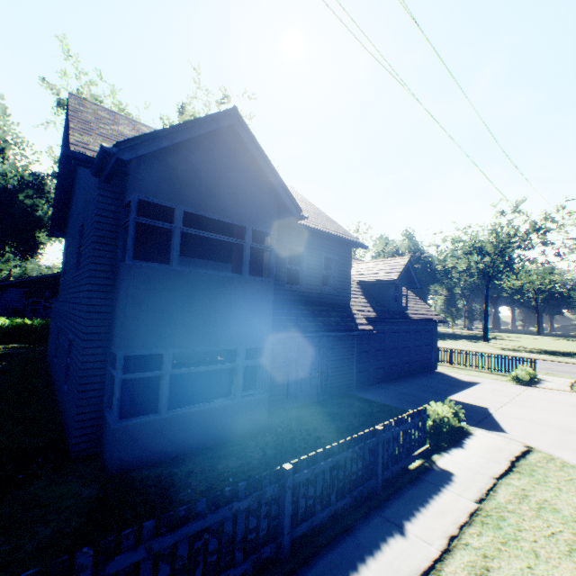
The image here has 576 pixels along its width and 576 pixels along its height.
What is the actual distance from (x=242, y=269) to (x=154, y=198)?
114 inches

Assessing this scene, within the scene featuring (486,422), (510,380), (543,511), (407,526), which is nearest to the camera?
(407,526)

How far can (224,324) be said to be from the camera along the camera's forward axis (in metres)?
7.87

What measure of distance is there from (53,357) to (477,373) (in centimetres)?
2452

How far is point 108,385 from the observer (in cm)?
696

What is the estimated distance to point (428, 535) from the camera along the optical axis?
4660 mm

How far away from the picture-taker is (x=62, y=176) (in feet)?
41.1

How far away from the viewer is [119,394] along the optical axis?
620cm

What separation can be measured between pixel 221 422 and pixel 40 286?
30.7 metres

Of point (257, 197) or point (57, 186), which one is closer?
point (257, 197)

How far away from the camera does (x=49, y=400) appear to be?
1028 centimetres

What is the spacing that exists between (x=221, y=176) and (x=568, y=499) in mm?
10623

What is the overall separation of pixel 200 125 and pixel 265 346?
6.16 meters

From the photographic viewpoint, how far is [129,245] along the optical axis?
6.36 m

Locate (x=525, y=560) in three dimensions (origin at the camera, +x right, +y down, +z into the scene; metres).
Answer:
(3.50, 4.01, 4.25)

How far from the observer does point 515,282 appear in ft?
248

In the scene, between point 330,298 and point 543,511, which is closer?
point 543,511

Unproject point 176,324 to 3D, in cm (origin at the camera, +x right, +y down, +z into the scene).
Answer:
(-271, 89, 701)

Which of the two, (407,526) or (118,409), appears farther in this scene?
(118,409)

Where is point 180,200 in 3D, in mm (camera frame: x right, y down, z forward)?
(-2671, -2179, 7152)

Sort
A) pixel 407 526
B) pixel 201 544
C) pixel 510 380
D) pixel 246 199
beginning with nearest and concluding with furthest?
pixel 201 544
pixel 407 526
pixel 246 199
pixel 510 380

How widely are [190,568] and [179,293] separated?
5.02m

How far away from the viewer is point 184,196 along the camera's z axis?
722 centimetres
